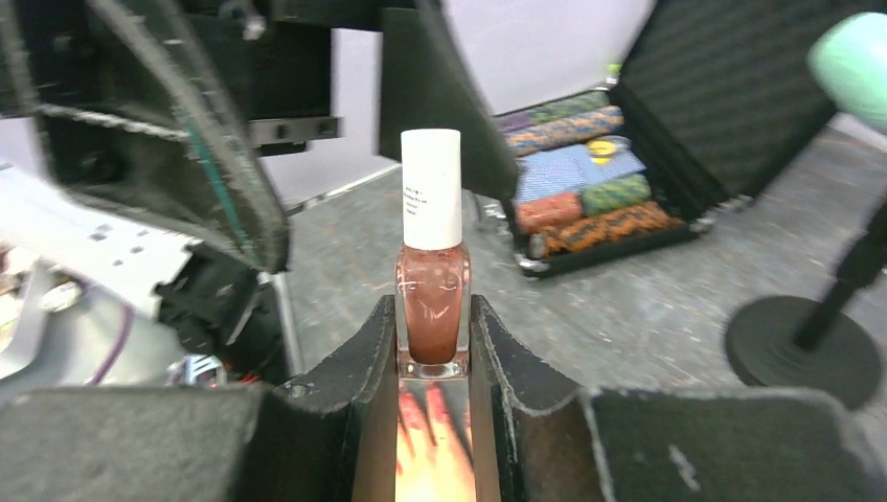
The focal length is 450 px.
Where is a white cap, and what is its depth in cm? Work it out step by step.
Position in the image: (429, 145)
Opposite edges: (430, 129), (433, 250)
Size in pixels = sqrt((433 - 430)^2 + (250 - 129)^2) = 121 px
True size: about 3.1 cm
Distance from the camera = focal length * true size / size in pixels = 450 * 3.1 / 121 = 11.5 cm
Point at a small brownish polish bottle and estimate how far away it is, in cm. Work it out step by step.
Position in the image: (432, 269)
Opposite edges: (433, 129), (433, 379)
Size in pixels = 379 - 129 = 250 px
True size: about 6.6 cm
Distance from the camera = focal length * true size / size in pixels = 450 * 6.6 / 250 = 11.9 cm
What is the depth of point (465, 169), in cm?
17.1
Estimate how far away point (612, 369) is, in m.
0.415
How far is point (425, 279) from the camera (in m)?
0.117
